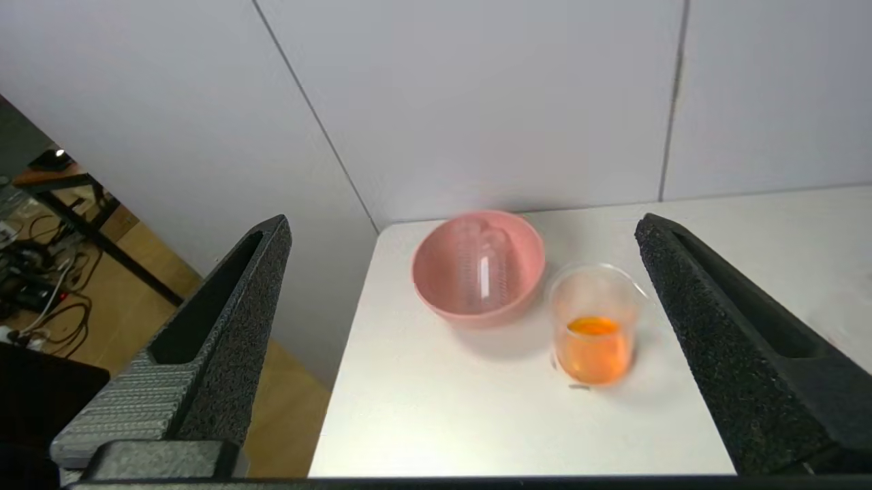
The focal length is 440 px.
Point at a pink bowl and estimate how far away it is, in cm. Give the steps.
Position in the image: (434, 264)
Endpoints: (412, 268), (544, 268)
Span in pixels = 544 - 412 = 132 px
True span ≈ 14.9 cm
Distance from the camera = focal length · true span / span in pixels = 440 · 14.9 / 132 = 49.7 cm
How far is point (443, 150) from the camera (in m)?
0.554
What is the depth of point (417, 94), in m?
0.499
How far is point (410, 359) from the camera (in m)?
0.525
